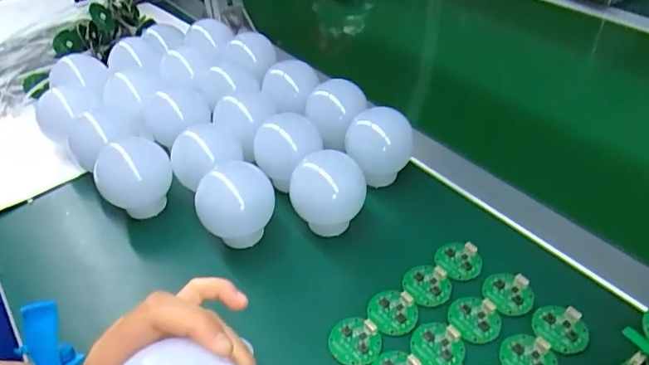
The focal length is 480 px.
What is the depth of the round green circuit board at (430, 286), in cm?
35.7
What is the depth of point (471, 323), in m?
0.33
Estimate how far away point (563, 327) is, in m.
0.32
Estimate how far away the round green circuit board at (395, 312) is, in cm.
33.9
